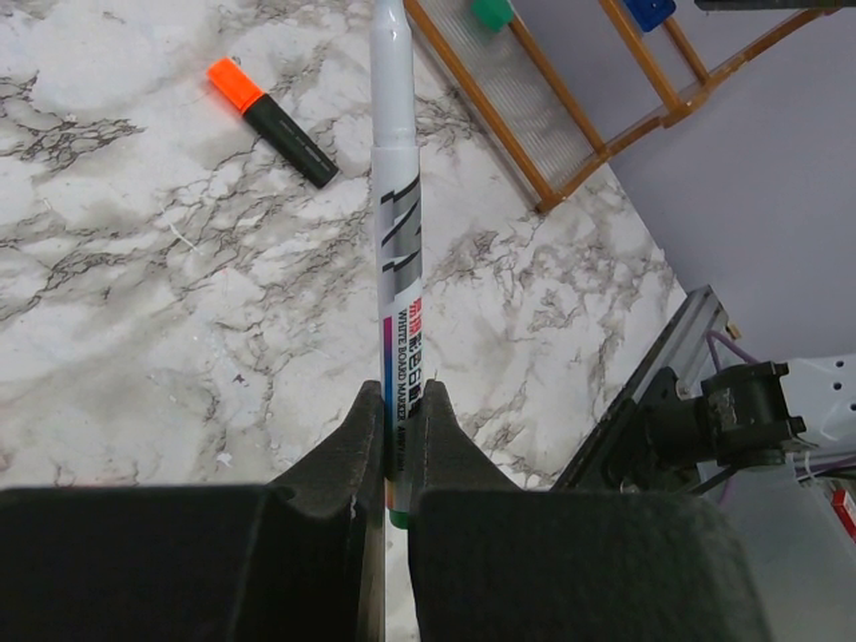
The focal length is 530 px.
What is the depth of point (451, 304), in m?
0.442
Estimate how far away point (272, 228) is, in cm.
36.1
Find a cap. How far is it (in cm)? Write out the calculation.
Position in the image: (228, 76)
Edges: (214, 63), (253, 102)
Size in the image = √((253 - 214)² + (102 - 63)²) = 55 px
True size ≈ 3.6 cm
Distance = focal length × true size / size in the image = 530 × 3.6 / 55 = 34.7 cm
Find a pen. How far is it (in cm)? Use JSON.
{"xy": [396, 197], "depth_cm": 10.4}
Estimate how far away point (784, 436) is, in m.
0.415
